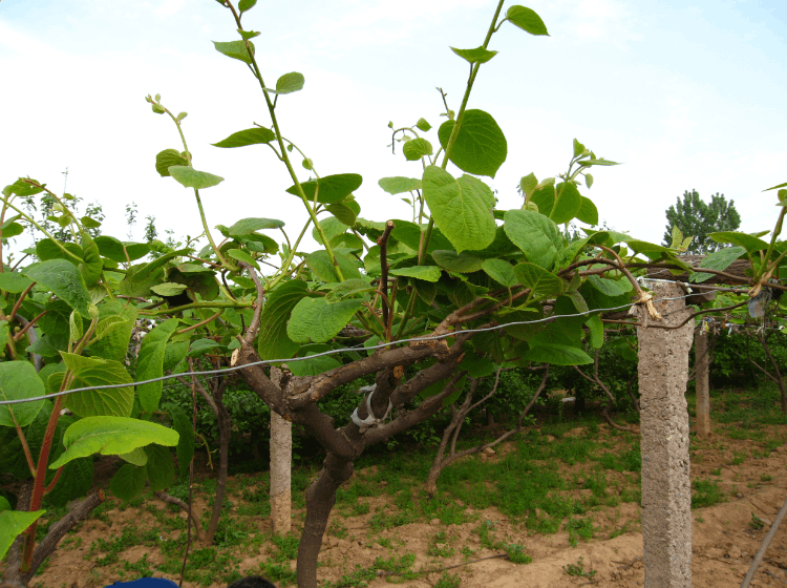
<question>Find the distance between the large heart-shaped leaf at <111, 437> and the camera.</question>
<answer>76 cm</answer>
